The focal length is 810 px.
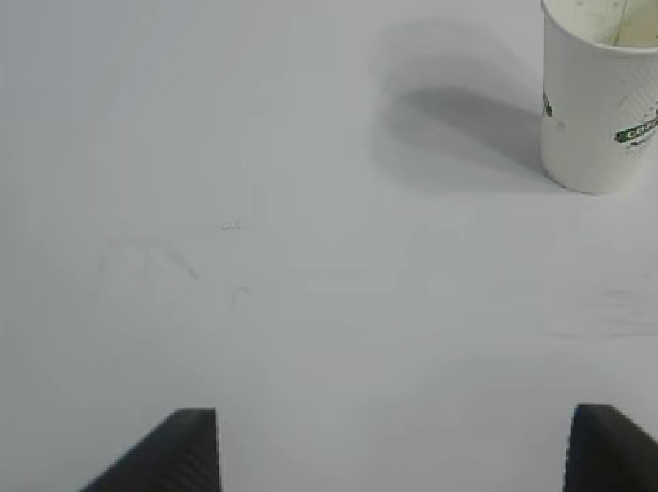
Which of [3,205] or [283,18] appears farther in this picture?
[283,18]

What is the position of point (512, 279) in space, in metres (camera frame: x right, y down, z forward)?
(0.101, 0.019, 0.443)

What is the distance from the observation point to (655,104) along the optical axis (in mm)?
408

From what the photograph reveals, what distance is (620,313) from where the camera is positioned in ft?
1.388

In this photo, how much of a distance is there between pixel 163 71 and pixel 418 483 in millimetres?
341

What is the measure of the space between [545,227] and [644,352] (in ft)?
0.311

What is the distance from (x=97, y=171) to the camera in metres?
0.520

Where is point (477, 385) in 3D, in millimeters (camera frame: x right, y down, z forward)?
(75, 71, 404)

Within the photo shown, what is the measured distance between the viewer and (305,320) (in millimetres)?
438

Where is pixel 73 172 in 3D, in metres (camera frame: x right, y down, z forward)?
(-0.156, -0.045, 0.520)

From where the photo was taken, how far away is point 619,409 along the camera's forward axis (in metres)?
0.388

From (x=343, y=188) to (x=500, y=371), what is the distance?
154mm

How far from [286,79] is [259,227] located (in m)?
0.130

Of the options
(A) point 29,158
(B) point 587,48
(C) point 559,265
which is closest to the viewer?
(B) point 587,48

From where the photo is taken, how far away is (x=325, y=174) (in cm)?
50.4

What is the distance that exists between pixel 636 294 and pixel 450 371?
0.113 meters

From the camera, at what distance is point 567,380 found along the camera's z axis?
0.401m

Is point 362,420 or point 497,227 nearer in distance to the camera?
point 362,420

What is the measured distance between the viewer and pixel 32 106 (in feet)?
1.841

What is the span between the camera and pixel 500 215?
0.473 m

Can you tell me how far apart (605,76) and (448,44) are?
202mm

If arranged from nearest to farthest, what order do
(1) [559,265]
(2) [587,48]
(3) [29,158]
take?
1. (2) [587,48]
2. (1) [559,265]
3. (3) [29,158]

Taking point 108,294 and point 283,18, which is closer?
point 108,294
